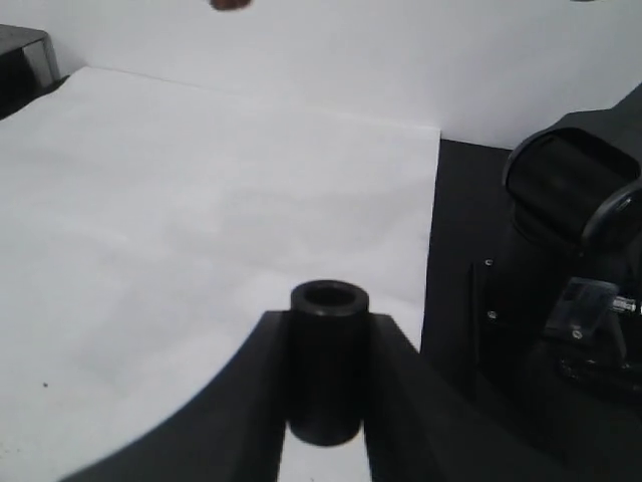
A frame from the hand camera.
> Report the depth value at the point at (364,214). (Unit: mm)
561 mm
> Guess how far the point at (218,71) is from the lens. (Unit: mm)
699 mm
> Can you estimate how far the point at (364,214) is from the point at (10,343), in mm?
354 mm
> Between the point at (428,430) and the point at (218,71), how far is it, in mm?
691 mm
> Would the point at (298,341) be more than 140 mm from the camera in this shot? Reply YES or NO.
NO
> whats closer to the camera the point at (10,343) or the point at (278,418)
the point at (278,418)
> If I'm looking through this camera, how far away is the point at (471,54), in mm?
626 mm
